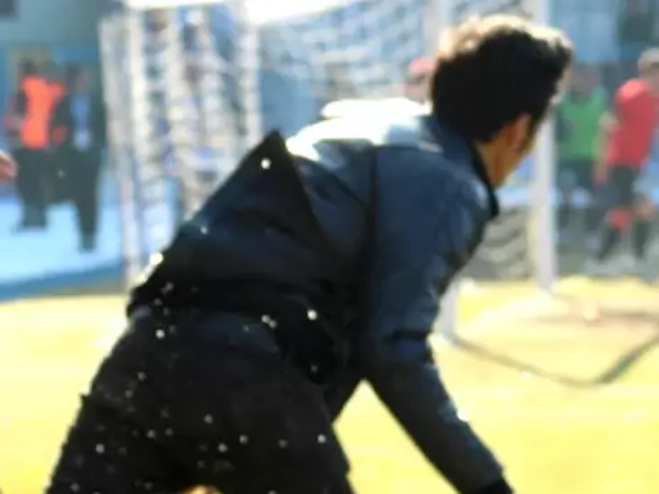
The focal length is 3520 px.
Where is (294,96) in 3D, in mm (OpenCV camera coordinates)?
(-329, -1400, 32759)

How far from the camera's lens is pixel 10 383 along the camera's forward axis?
17949 millimetres

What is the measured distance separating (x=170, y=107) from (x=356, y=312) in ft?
68.6

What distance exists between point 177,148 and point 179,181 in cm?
25

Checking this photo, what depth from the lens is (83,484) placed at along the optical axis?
649 centimetres

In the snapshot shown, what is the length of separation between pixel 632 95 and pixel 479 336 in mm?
6860

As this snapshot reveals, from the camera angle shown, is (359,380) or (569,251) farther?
(569,251)

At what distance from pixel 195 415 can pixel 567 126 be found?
28342 mm

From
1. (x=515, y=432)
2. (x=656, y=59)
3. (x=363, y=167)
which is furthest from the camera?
(x=656, y=59)

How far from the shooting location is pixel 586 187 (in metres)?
34.1

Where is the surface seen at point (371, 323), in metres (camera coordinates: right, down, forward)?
(0.08, 0.14, 6.25)

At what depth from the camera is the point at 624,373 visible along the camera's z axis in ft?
59.2

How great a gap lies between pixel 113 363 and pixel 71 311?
18017 millimetres

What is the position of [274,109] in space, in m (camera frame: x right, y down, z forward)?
(-0.51, -1.27, 32.36)

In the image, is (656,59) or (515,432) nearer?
(515,432)

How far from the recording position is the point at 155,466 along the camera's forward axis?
255 inches

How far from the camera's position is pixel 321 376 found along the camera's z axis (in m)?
6.44

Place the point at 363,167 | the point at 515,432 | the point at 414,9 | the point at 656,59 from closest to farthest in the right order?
the point at 363,167 < the point at 515,432 < the point at 656,59 < the point at 414,9

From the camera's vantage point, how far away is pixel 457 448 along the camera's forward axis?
6264mm

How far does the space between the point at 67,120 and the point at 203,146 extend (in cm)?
584

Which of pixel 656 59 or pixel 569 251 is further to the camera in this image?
pixel 569 251

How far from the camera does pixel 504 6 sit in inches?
1106

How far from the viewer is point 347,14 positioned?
31.9m
